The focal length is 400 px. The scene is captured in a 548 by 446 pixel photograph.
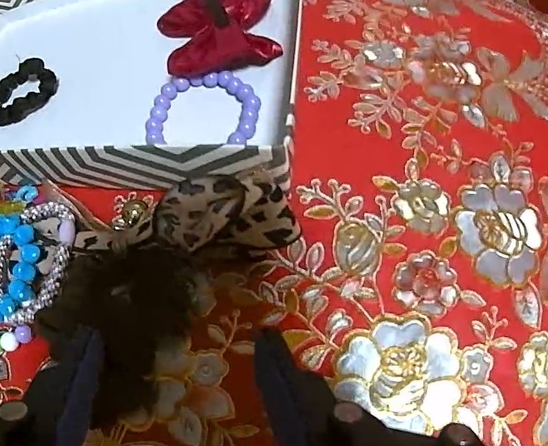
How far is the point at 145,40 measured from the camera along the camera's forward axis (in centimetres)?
25.3

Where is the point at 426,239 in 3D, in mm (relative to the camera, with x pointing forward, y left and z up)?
(162, -67, -6)

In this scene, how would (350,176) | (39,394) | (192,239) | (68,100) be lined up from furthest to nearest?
(68,100), (350,176), (192,239), (39,394)

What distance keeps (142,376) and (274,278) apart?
6.6 cm

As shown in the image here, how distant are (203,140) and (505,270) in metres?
0.16

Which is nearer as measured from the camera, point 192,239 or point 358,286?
point 192,239

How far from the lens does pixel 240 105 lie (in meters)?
0.21

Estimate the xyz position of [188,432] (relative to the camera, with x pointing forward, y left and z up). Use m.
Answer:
(0.132, 0.029, -0.079)

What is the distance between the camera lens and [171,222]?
13.3 cm

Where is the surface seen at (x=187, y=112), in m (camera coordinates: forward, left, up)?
(0.209, 0.046, 0.062)

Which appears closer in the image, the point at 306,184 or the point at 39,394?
the point at 39,394

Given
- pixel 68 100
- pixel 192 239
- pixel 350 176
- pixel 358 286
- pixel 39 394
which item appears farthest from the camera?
pixel 68 100

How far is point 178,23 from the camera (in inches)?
9.56

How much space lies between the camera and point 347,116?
0.653 ft

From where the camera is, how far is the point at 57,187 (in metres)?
0.19

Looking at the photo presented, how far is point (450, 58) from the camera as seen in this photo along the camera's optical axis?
8.53 inches

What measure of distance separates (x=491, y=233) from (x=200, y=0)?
0.23 meters

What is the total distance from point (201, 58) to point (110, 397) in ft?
0.57

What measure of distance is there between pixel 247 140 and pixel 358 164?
5.5cm

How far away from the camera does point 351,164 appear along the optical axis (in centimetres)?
18.4

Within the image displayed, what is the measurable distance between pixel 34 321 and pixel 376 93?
20.6 centimetres

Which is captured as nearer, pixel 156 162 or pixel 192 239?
pixel 192 239

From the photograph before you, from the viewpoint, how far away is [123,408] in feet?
0.45
